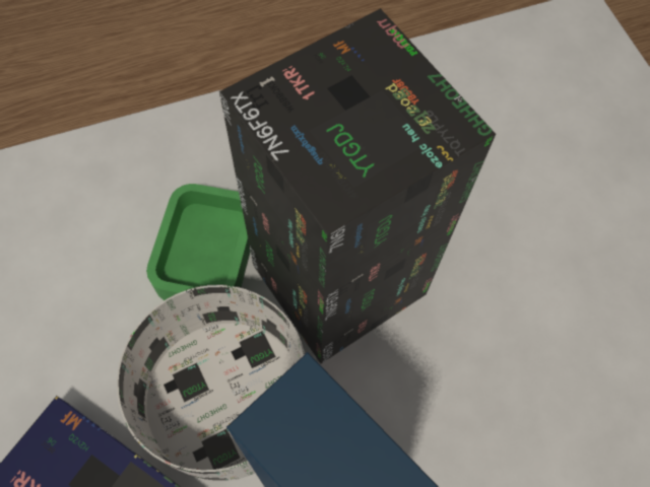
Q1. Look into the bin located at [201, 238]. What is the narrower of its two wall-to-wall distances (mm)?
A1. 62 mm

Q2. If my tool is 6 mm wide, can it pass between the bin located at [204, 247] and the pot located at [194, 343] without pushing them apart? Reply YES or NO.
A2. YES

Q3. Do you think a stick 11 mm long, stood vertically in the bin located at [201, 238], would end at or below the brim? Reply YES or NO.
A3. YES

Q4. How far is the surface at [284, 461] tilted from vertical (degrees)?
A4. 90°

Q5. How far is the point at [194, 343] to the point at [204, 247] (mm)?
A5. 88 mm

